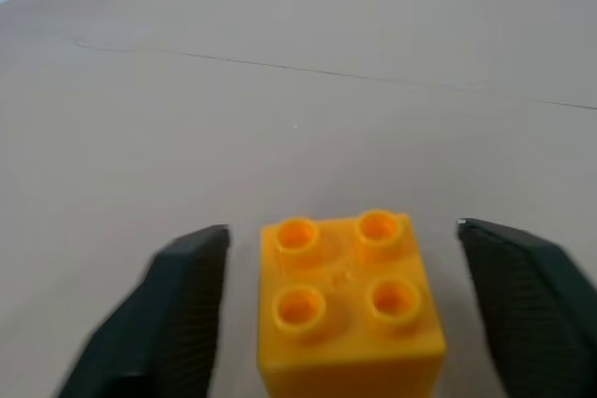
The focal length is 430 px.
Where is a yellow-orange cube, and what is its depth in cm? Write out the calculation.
Pixel: (348, 320)
Endpoints: (258, 330), (438, 316)
Apparent size = √((438 − 258)² + (330 − 316)²) = 181 px
Physical size ≈ 3.2 cm
Depth = focal length × physical size / apparent size = 430 × 3.2 / 181 = 7.6 cm
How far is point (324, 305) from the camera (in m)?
0.074
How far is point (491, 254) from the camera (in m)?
0.087
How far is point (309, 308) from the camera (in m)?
0.077
